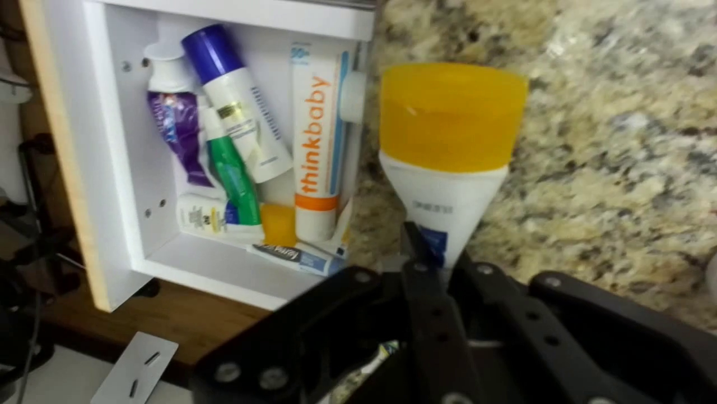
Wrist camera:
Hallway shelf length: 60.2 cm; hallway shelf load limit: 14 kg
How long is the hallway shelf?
The hallway shelf is 60.2 cm long.
how far is it the drawer at (107, 141) to the thinkbaby tube at (316, 151)
approx. 0.170 m
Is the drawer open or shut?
Open
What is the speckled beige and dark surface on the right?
A stone-look countertop
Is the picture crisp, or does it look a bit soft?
The picture looks a bit soft and blurry.
Report the depth value at the point at (60, 44).
approx. 0.275 m
